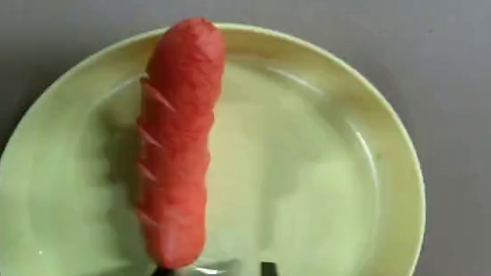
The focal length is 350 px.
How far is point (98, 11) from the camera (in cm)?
13.0
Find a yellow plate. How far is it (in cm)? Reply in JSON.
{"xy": [317, 193], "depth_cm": 16.2}
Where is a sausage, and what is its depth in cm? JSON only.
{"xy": [180, 84], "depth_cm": 10.1}
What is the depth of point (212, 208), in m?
0.160
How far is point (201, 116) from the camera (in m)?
0.109
